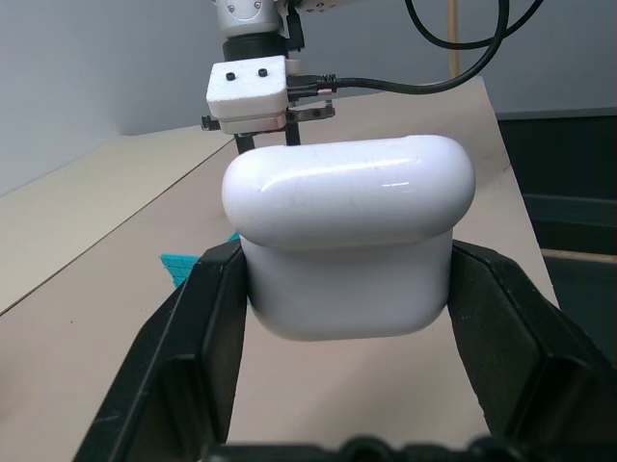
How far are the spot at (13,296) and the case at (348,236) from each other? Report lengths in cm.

34.5 cm

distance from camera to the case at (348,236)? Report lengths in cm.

7.5 cm

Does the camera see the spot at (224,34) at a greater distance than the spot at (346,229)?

Yes

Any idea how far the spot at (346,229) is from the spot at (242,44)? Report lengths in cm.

22.8 cm

